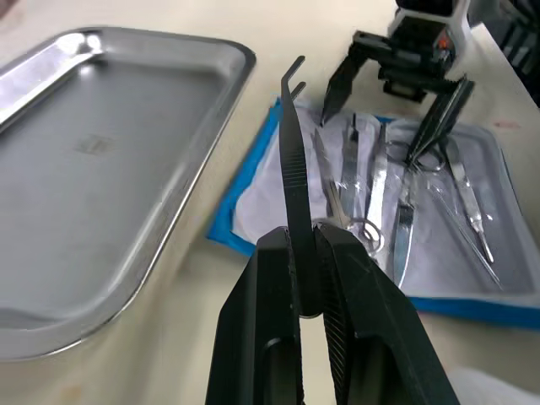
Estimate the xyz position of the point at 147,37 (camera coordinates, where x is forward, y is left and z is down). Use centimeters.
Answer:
(34.9, 13.1, -17.6)

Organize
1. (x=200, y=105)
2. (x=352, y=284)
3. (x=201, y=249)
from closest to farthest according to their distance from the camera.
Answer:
(x=352, y=284), (x=201, y=249), (x=200, y=105)

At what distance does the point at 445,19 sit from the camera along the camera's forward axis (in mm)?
244

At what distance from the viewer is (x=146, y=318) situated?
0.555 feet

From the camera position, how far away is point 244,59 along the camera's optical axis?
0.322 metres

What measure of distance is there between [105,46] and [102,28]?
0.018 m

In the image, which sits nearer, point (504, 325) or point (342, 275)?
point (342, 275)

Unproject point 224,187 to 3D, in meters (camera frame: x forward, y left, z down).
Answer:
(0.229, 0.032, -0.010)

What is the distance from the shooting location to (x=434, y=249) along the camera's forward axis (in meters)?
0.197

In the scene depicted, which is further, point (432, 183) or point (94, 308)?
point (432, 183)

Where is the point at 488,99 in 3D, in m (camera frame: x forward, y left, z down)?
(0.312, -0.207, -0.099)

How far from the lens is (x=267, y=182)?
0.230 metres

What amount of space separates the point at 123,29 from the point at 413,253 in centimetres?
36.5

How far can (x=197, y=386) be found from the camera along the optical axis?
148 mm

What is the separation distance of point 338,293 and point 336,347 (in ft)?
0.038

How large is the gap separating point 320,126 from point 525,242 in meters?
0.161

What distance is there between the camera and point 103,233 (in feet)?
0.676

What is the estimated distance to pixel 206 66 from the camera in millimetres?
346

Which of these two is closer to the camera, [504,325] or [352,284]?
[352,284]

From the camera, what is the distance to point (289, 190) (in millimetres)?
105

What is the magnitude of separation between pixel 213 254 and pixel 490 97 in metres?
0.302

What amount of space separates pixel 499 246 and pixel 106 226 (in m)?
0.242

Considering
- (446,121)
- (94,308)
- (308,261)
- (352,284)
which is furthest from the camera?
(446,121)
